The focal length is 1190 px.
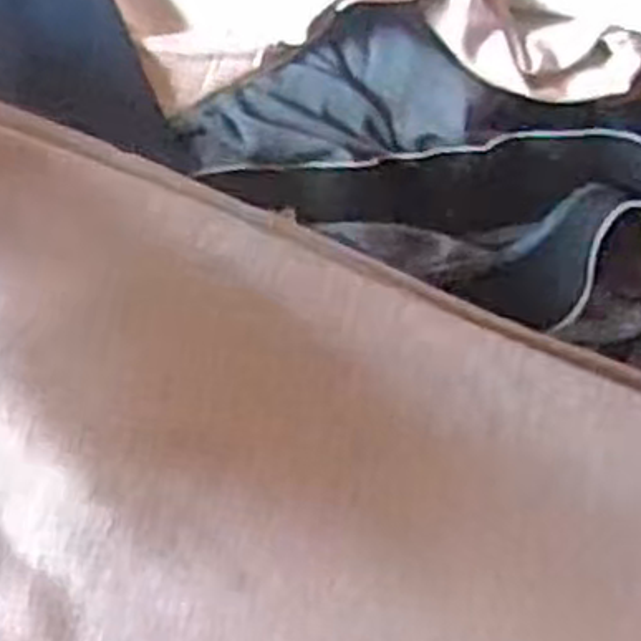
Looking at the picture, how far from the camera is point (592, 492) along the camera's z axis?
1.616 ft

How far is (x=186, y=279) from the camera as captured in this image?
0.47 metres

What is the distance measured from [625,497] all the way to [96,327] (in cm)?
22.1

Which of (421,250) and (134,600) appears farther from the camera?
(421,250)

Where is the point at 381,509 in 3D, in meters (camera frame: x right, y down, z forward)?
(0.024, 0.076, 0.491)

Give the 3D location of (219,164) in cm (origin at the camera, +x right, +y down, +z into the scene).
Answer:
(-4.3, -6.7, 50.4)

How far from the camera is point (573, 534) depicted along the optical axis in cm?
49.3

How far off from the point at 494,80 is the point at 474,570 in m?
0.21

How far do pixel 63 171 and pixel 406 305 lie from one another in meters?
0.15

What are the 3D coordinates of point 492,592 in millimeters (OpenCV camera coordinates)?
(68, 109, 493)

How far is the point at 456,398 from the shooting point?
1.610 feet

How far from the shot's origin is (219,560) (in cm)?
48.2

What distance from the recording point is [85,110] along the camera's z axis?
50.7 centimetres

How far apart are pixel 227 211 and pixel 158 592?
15.6 cm

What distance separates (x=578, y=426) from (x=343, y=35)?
0.643ft

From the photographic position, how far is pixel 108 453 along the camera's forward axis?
1.554 ft

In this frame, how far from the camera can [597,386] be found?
490 millimetres

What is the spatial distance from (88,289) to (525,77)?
216 millimetres

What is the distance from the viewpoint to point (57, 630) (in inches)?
18.47
